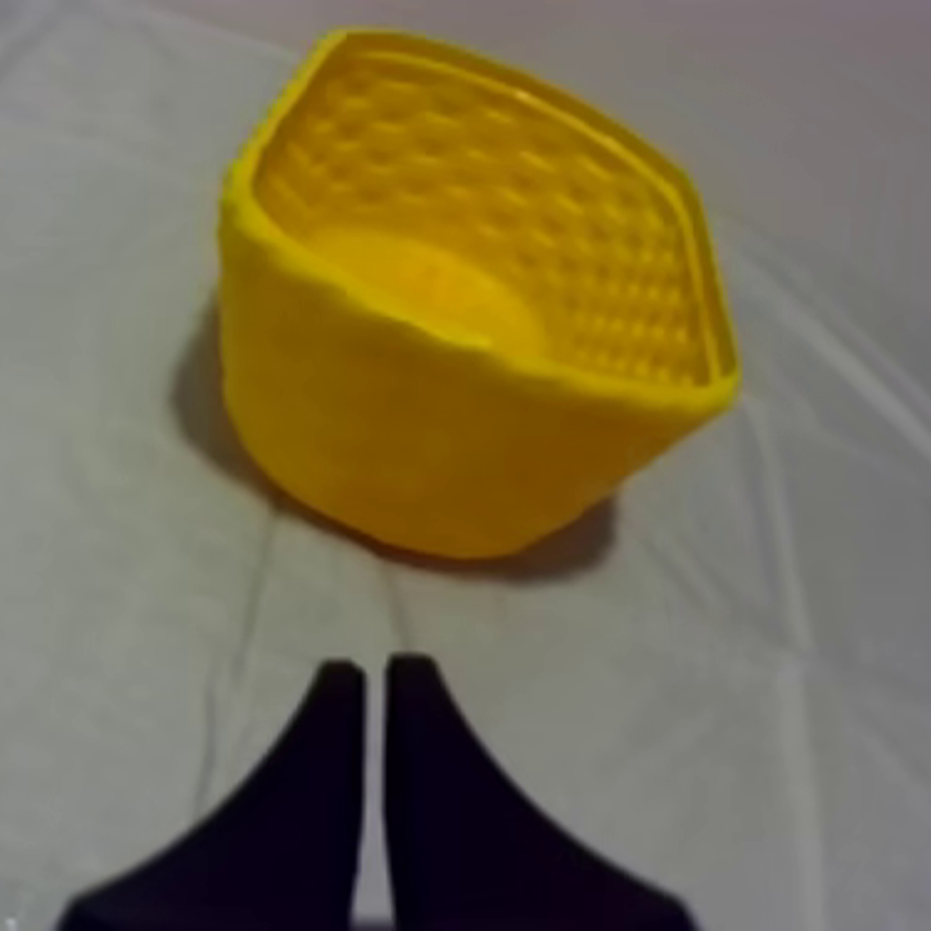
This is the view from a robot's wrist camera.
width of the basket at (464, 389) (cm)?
About 15.9 cm
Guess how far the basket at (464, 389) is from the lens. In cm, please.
About 27.1 cm
